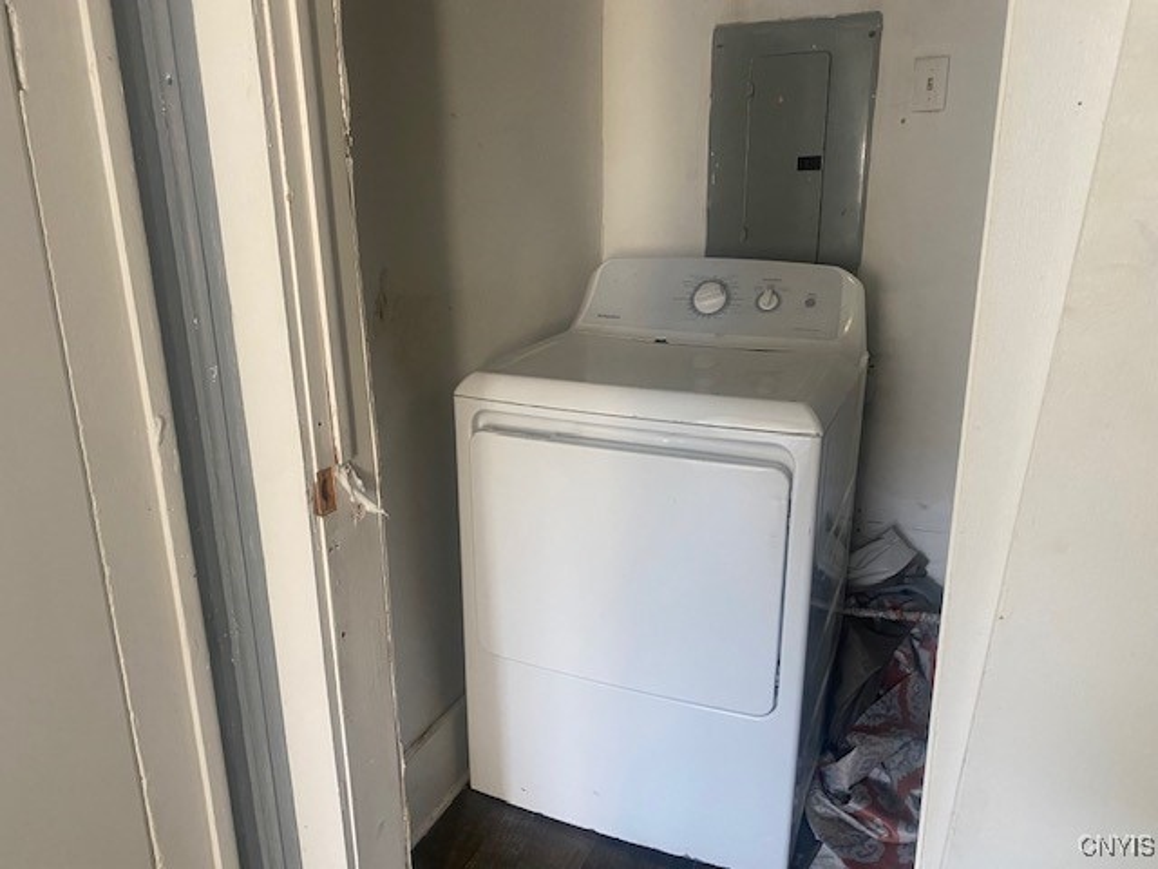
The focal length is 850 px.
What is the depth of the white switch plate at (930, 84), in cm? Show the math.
Opposite edges: (932, 55), (928, 113)
Actual size: about 12.3 cm
Size in pixels = sqrt((932 - 928)^2 + (113 - 55)^2) = 58 px
Distance = focal length * actual size / size in pixels = 850 * 12.3 / 58 = 180.3 cm
